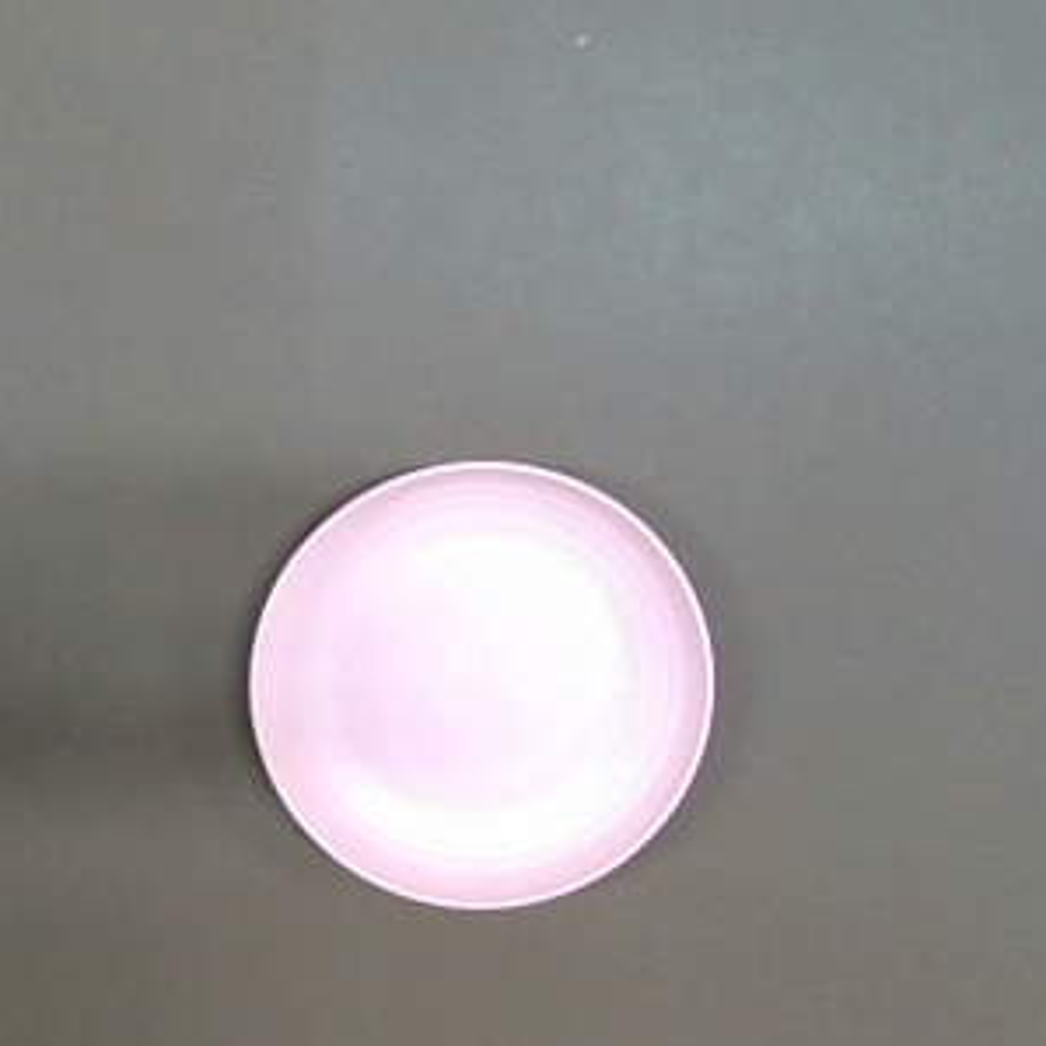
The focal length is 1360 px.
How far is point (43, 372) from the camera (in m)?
0.562
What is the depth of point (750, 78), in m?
0.532
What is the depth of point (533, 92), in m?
0.534
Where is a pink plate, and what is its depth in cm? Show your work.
Position in the image: (481, 662)
Edges: (253, 685), (711, 685)
Size in the image = 711 − 253 = 458 px
Real size ≈ 19.3 cm
Depth = focal length × real size / size in the image = 1360 × 19.3 / 458 = 57.3 cm
